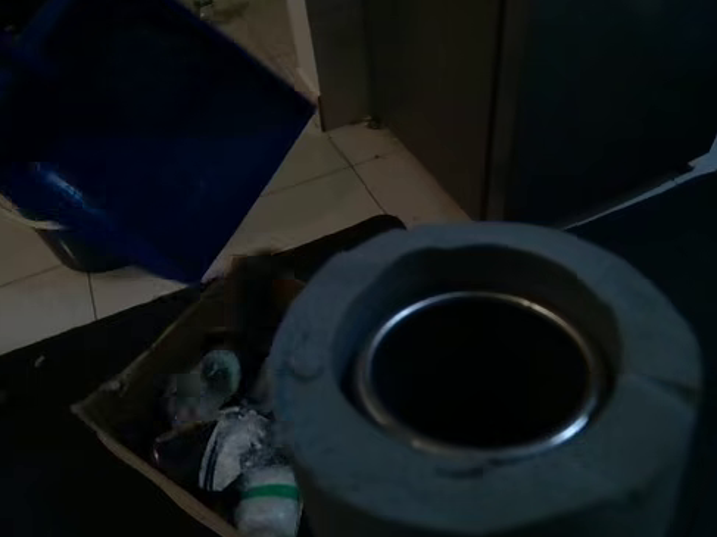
The camera is separated from pixel (633,77) by 86.9 centimetres.
The camera sees pixel (183,190) at a depth of 66.5 centimetres.
From the lens, pixel (331,194) is about 113.3 centimetres away.
Pixel (630,517) lies at roughly 7.5 centimetres from the camera.
Pixel (296,118) sits 71.6 centimetres from the camera.
